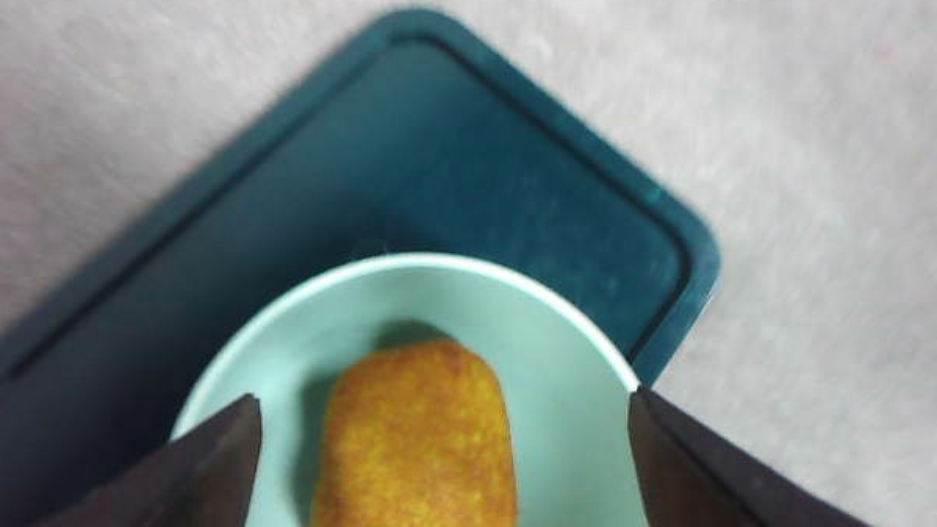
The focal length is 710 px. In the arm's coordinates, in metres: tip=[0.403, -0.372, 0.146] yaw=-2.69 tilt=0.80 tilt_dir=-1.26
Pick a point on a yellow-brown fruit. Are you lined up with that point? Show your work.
Yellow-brown fruit: pixel (416, 476)
Where the gripper would land if lowered straight down: (418, 463)
Gap right in the picture ≈ 0.000 m
Gap up in the picture ≈ -0.003 m
Picture right, in the arm's axes = (cos(yaw), sin(yaw)) = (cos(-2.69), sin(-2.69)) = (-0.900, -0.436)
Picture up, in the arm's axes = (-sin(yaw), cos(yaw)) = (0.436, -0.900)
Move = gap right × picture right + gap up × picture up = 0.000 × (-0.900, -0.436) + (-0.003) × (0.436, -0.900) = (-0.001, 0.003) m
Goal = tip + move = (0.403, -0.372) + (-0.001, 0.003) = (0.402, -0.369) m
Length of the move = √((-0.001)² + 0.003²) = 0.003 m
Lined up (within 0.02 m)? 0.003 < 0.02, so yes
